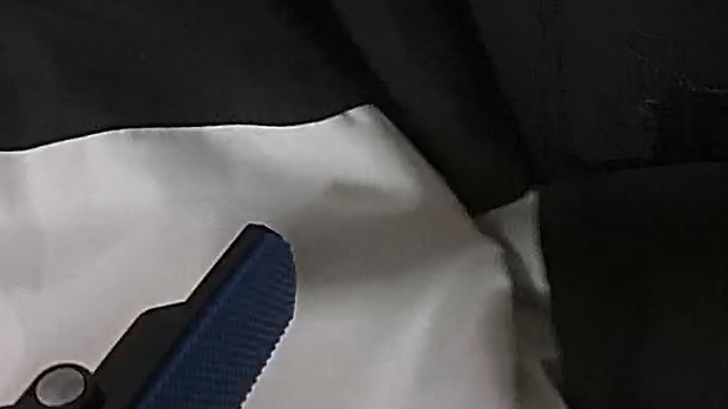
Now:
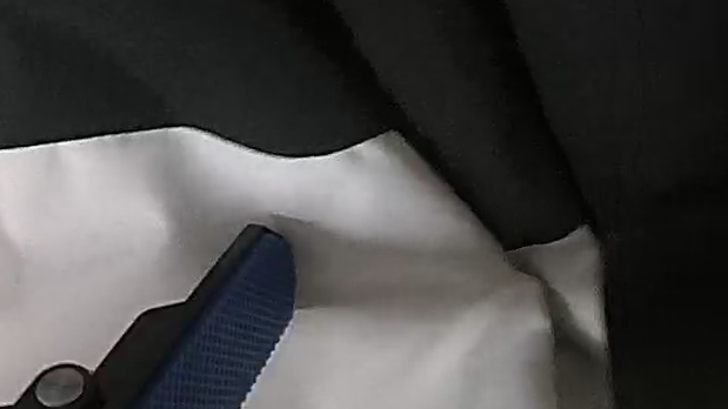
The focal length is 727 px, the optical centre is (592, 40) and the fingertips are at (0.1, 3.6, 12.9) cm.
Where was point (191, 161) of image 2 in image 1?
[198, 148]
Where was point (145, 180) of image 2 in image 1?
[157, 166]
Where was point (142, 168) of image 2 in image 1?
[156, 156]
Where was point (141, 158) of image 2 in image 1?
[155, 147]
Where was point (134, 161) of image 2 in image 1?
[148, 150]
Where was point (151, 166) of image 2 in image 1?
[163, 154]
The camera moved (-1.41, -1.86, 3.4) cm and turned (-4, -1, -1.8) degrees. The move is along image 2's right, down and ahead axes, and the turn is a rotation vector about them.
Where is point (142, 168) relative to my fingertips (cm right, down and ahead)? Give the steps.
In image 1: (156, 156)
Lens distortion: too large to triangulate
Estimated depth ~ 14.1 cm
Right of the camera ~ -10.3 cm
Down from the camera ~ 2.9 cm
Offset = (right, down, depth) - fingertips = (-10.3, 2.9, 14.1) - (0.1, 3.6, 12.9) = (-10.4, -0.7, 1.2) cm
Between the fingers? no
